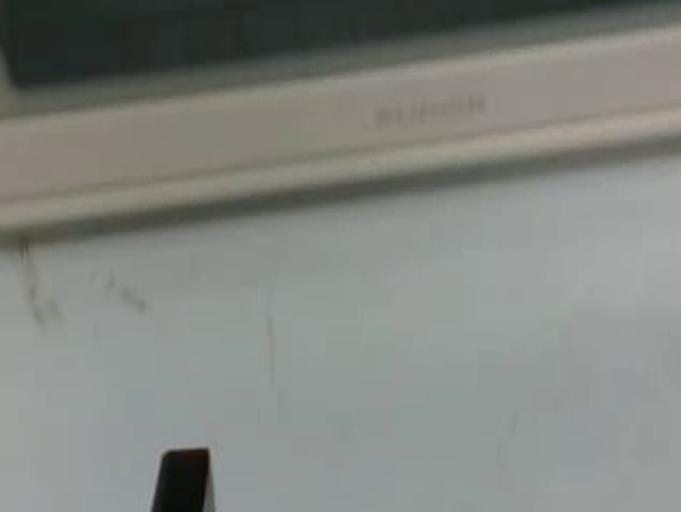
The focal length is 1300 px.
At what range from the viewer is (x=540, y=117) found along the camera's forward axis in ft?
1.71

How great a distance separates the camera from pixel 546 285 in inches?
19.83

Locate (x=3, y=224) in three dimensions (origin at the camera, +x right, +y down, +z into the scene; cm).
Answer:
(-13.4, -1.2, 51.5)

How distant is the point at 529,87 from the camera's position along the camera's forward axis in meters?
0.51

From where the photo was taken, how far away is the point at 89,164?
1.666 ft

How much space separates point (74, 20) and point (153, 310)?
4.49 inches

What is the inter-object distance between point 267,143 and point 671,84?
0.16 m

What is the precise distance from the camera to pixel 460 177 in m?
0.55

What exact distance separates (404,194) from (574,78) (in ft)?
0.27

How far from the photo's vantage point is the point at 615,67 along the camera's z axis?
1.662 ft

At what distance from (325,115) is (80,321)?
0.411 ft

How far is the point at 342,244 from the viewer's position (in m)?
0.52

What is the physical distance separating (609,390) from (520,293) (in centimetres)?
5.4

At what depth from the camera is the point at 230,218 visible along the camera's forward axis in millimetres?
536

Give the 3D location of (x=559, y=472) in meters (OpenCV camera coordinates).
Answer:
(0.075, 0.075, 0.449)

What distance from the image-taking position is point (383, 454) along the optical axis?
0.46 m

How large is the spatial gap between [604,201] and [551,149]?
0.101ft

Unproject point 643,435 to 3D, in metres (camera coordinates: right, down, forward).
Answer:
(0.106, 0.063, 0.457)
